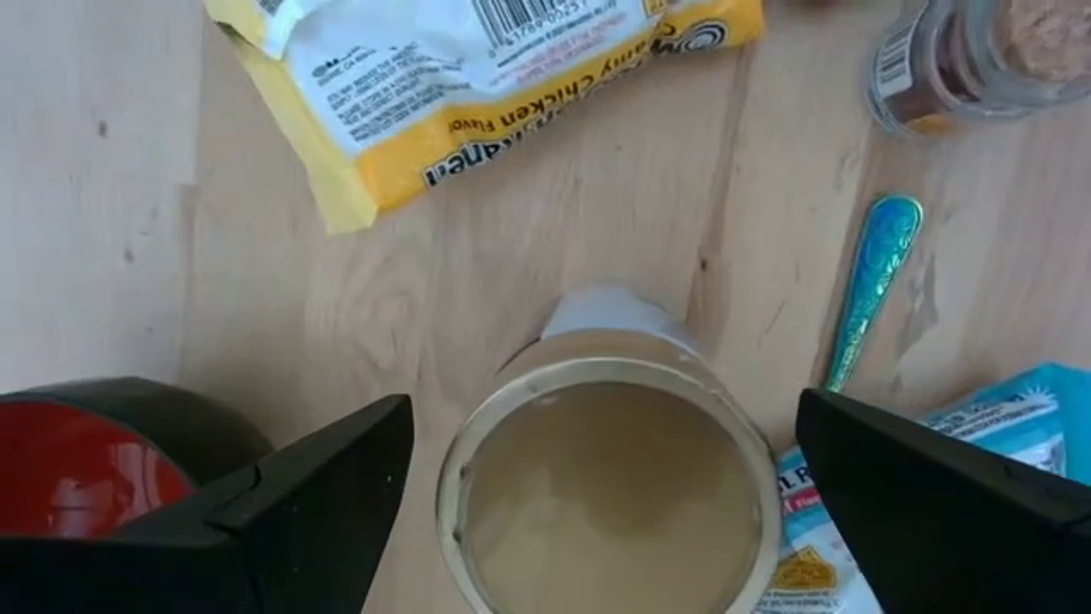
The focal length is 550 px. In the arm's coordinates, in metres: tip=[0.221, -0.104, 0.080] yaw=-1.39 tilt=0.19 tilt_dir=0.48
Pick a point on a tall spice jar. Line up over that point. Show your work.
Tall spice jar: pixel (600, 469)
Going straight down, the gripper lands at: (601, 408)
Gap right in the image ≈ -0.001 m
Gap up in the image ≈ -0.003 m
Image right, in the arm's axes = (cos(yaw), sin(yaw)) = (cos(-1.39), sin(-1.39)) = (0.180, -0.984)
Image up, in the arm's axes = (-sin(yaw), cos(yaw)) = (0.984, 0.180)
Move = gap right × image right + gap up × image up = -0.001 × (0.180, -0.984) + (-0.003) × (0.984, 0.180) = (-0.003, 0.000) m
Goal = tip + move = (0.221, -0.104) + (-0.003, 0.000) = (0.218, -0.104) m
Length of the move = √((-0.003)² + 0.000²) = 0.003 m
Lined up to begin with (within 0.02 m)? 0.003 < 0.02, so yes
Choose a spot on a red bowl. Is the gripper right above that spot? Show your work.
Red bowl: pixel (86, 469)
Going straight down, the gripper lands at: (601, 408)
Gap right in the image ≈ -0.168 m
Gap up in the image ≈ -0.044 m
Image right, in the arm's axes = (cos(yaw), sin(yaw)) = (cos(-1.39), sin(-1.39)) = (0.180, -0.984)
Image up, in the arm's axes = (-sin(yaw), cos(yaw)) = (0.984, 0.180)
Move = gap right × image right + gap up × image up = -0.168 × (0.180, -0.984) + (-0.044) × (0.984, 0.180) = (-0.074, 0.157) m
Goal = tip + move = (0.221, -0.104) + (-0.074, 0.157) = (0.147, 0.053) m
Length of the move = √((-0.074)² + 0.157²) = 0.174 m
Lined up (within 0.02 m)? 0.174 ≥ 0.02, so no
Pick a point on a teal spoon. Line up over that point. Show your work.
Teal spoon: pixel (868, 280)
Going straight down, the gripper lands at: (601, 408)
Gap right in the image ≈ 0.091 m
Gap up in the image ≈ 0.016 m
Image right, in the arm's axes = (cos(yaw), sin(yaw)) = (cos(-1.39), sin(-1.39)) = (0.180, -0.984)
Image up, in the arm's axes = (-sin(yaw), cos(yaw)) = (0.984, 0.180)
Move = gap right × image right + gap up × image up = 0.091 × (0.180, -0.984) + 0.016 × (0.984, 0.180) = (0.032, -0.087) m
Goal = tip + move = (0.221, -0.104) + (0.032, -0.087) = (0.253, -0.191) m
Length of the move = √(0.032² + (-0.087)²) = 0.093 m
Lined up to begin with (within 0.02 m)? 0.093 ≥ 0.02, so no
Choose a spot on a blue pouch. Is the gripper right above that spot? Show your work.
Blue pouch: pixel (1008, 418)
Going straight down, the gripper lands at: (601, 408)
Gap right in the image ≈ 0.126 m
Gap up in the image ≈ -0.024 m
Image right, in the arm's axes = (cos(yaw), sin(yaw)) = (cos(-1.39), sin(-1.39)) = (0.180, -0.984)
Image up, in the arm's axes = (-sin(yaw), cos(yaw)) = (0.984, 0.180)
Move = gap right × image right + gap up × image up = 0.126 × (0.180, -0.984) + (-0.024) × (0.984, 0.180) = (-0.001, -0.128) m
Goal = tip + move = (0.221, -0.104) + (-0.001, -0.128) = (0.220, -0.232) m
Length of the move = √((-0.001)² + (-0.128)²) = 0.128 m
Lined up (within 0.02 m)? 0.128 ≥ 0.02, so no
